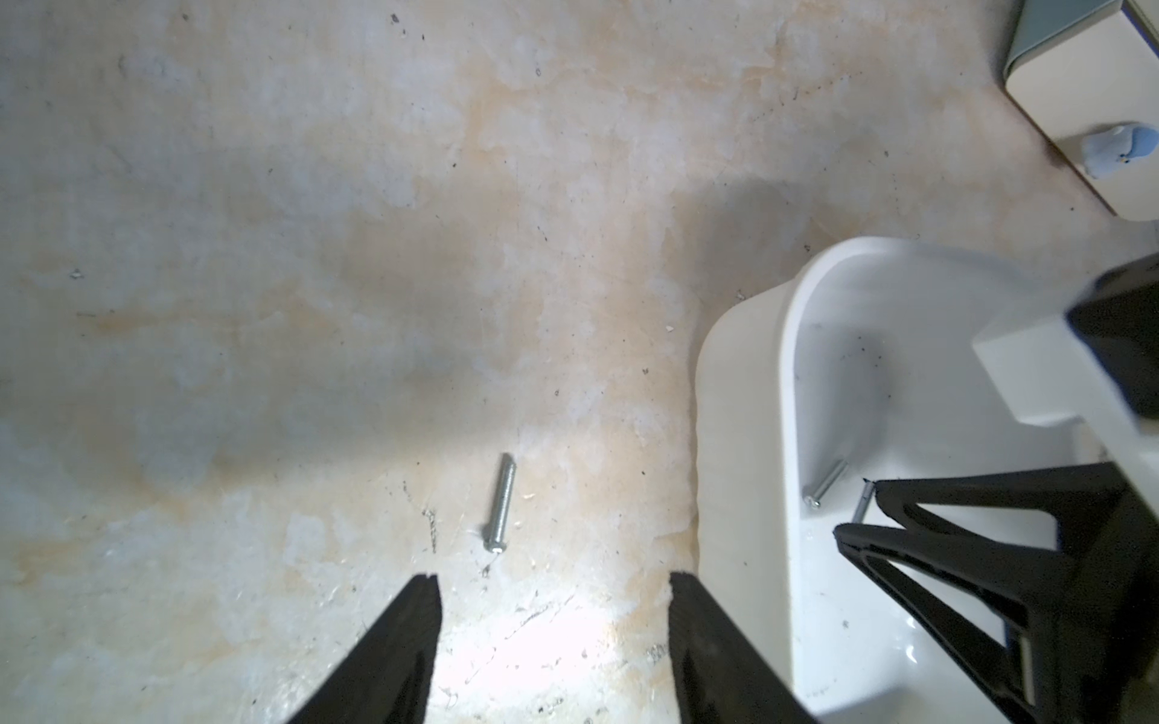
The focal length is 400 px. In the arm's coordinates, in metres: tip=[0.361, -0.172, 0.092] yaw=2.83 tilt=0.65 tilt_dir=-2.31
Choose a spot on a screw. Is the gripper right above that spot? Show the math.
Screw: at (497, 529)
Going straight down, the gripper lands at: (512, 515)
Offset right in the image ≈ -0.006 m
Offset up in the image ≈ -0.005 m
Image right, in the arm's axes = (cos(yaw), sin(yaw)) = (cos(2.83), sin(2.83)) = (-0.952, 0.307)
Image up, in the arm's axes = (-sin(yaw), cos(yaw)) = (-0.307, -0.952)
Move = offset right · image right + offset up · image up = -0.006 · (-0.952, 0.307) + (-0.005) · (-0.307, -0.952) = (0.007, 0.003) m
Goal = tip + move = (0.361, -0.172) + (0.007, 0.003) = (0.368, -0.169) m
Length of the move = √(0.007² + 0.003²) = 0.008 m
Lined up (within 0.02 m)? 0.008 < 0.02, so yes
